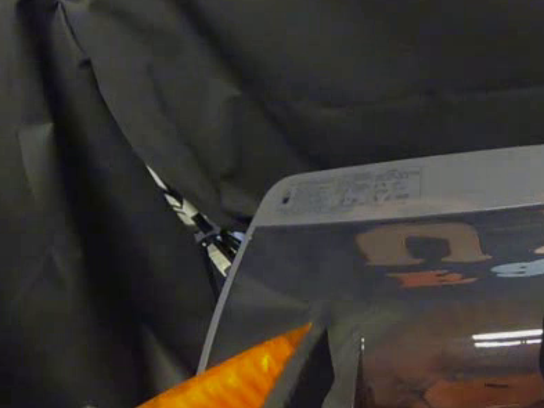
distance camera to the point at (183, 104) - 72.9 cm
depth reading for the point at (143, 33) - 65.8 cm
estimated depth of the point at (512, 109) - 54.9 cm
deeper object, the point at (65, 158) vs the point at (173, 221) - the point at (173, 221)
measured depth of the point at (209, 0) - 60.1 cm
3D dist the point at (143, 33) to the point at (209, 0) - 13.4 cm
